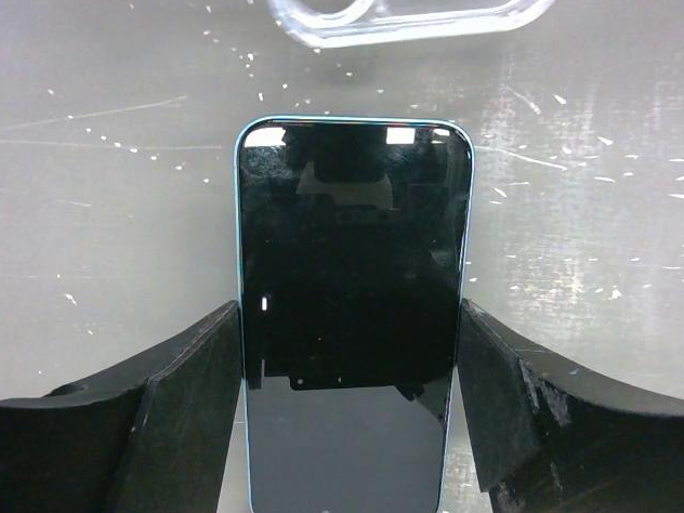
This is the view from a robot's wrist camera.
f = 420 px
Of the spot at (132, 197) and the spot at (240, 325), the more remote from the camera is the spot at (132, 197).
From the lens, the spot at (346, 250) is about 13.0 cm away.
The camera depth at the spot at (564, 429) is 7.0 cm.
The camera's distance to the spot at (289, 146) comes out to 12.3 cm.
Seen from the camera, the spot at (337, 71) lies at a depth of 17.1 cm.
